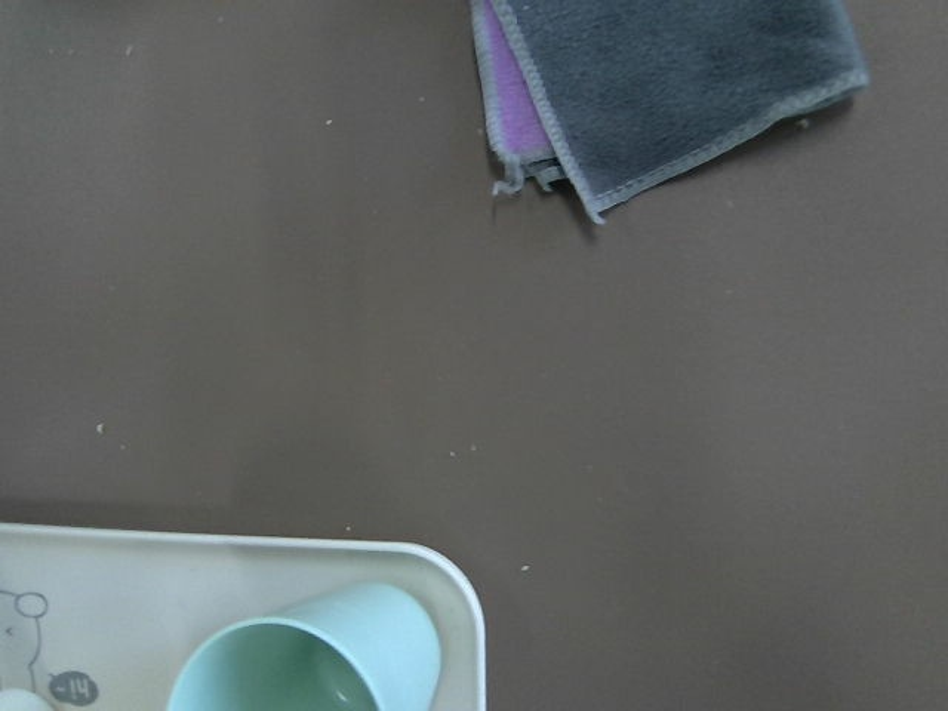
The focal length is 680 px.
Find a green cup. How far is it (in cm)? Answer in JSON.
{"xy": [357, 648], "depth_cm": 22.5}
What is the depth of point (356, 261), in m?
0.291
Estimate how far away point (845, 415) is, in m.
0.245
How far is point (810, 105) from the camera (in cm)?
23.5
